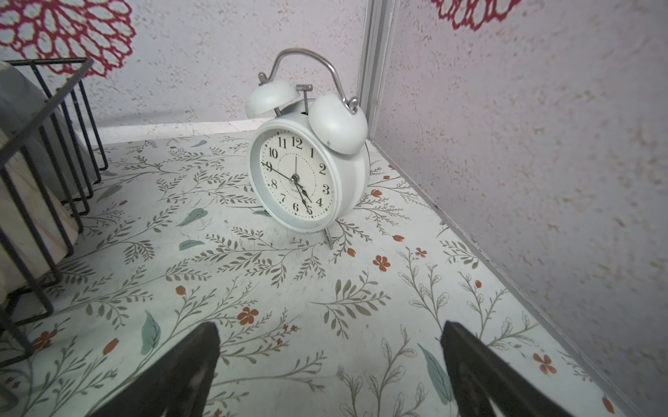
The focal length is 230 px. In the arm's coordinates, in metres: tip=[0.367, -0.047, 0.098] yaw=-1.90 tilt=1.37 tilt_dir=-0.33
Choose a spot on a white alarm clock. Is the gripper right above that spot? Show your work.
White alarm clock: pixel (304, 177)
Spot straight below the gripper: (327, 405)
Gap right in the image: about -0.026 m
Gap up in the image: about 0.139 m
Image right, in the arm's axes = (cos(yaw), sin(yaw)) = (cos(-1.90), sin(-1.90)) = (-0.323, -0.946)
Image up, in the arm's axes = (-sin(yaw), cos(yaw)) = (0.946, -0.323)
Move = gap right * image right + gap up * image up = -0.026 * (-0.323, -0.946) + 0.139 * (0.946, -0.323) = (0.140, -0.020) m
Goal = tip + move = (0.367, -0.047) + (0.140, -0.020) = (0.507, -0.067) m
Length of the move = sqrt(0.140^2 + (-0.020)^2) = 0.141 m
Lined up (within 0.02 m)? 0.141 >= 0.02, so no
